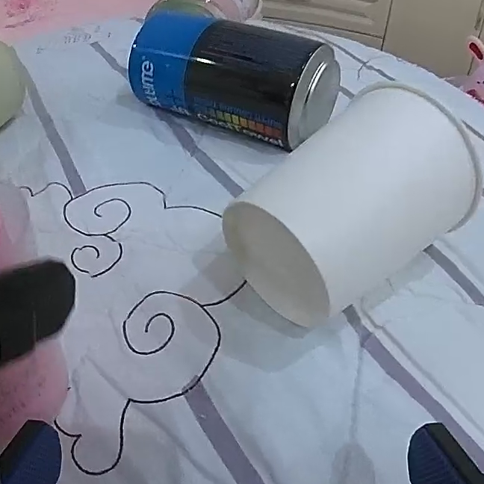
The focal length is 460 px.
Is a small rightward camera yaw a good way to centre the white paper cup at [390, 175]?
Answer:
yes
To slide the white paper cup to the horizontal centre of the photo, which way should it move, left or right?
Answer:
left
